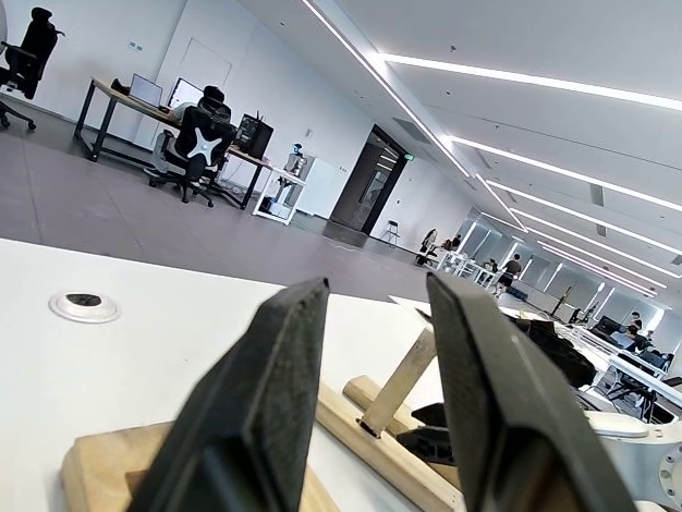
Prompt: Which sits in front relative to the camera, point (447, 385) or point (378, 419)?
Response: point (447, 385)

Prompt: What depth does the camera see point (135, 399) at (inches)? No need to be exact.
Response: 11

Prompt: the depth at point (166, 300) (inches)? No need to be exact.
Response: 18

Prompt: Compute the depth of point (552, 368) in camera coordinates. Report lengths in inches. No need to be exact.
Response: 2

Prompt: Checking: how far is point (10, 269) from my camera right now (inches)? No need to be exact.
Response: 14

